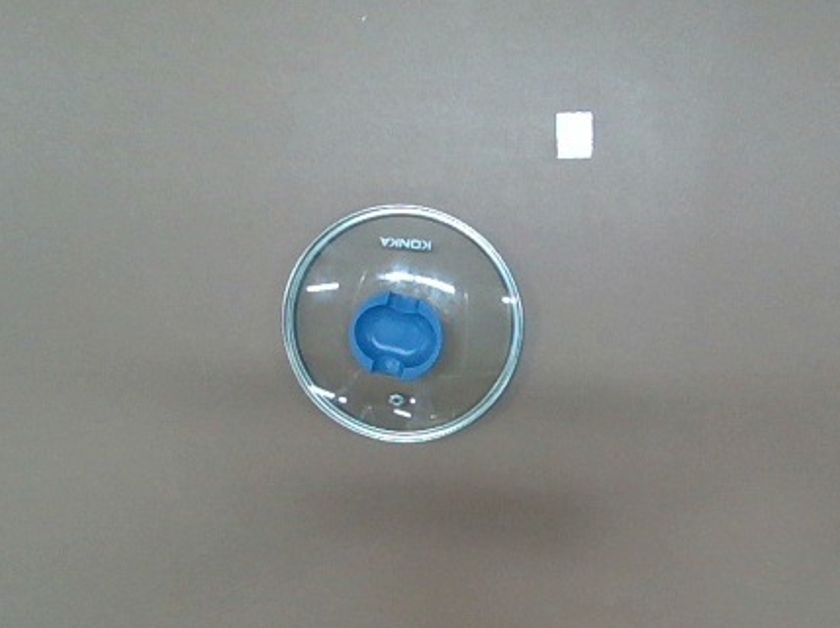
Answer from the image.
In reality, the blue knob located at (x=396, y=327) is 2.5 inches wide.
